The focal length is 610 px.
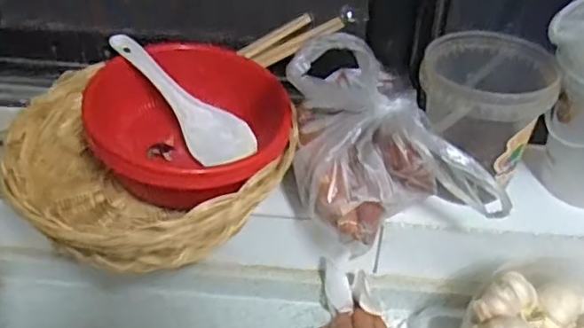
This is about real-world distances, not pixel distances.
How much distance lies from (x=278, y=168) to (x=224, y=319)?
18.2cm

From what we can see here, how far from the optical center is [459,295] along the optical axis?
1.991 feet

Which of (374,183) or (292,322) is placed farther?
(292,322)

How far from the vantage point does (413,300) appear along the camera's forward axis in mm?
615

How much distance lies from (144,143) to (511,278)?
13.79 inches

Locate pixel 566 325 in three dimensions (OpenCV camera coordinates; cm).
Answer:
(23.5, 13.9, 51.9)

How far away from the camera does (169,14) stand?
693 millimetres

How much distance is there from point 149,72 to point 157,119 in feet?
0.147

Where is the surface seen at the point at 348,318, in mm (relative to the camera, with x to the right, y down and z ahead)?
(55, 151, 592)

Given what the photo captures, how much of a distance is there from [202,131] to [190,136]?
1.4 cm

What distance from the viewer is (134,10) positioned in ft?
2.263

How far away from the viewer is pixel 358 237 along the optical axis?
521 mm

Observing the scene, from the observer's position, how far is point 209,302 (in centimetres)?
61.2

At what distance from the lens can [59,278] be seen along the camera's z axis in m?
0.641

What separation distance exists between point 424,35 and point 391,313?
291 millimetres

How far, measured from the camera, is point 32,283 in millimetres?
632

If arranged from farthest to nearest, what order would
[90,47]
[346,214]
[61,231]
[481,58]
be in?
[90,47] → [481,58] → [346,214] → [61,231]

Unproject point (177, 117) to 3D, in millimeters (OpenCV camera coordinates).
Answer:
(-107, -44, 567)

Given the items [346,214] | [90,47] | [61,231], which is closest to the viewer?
[61,231]

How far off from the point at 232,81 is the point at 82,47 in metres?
0.222

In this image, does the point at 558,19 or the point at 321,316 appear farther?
the point at 321,316

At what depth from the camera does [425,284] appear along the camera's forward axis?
60.8cm

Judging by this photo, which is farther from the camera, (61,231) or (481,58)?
(481,58)
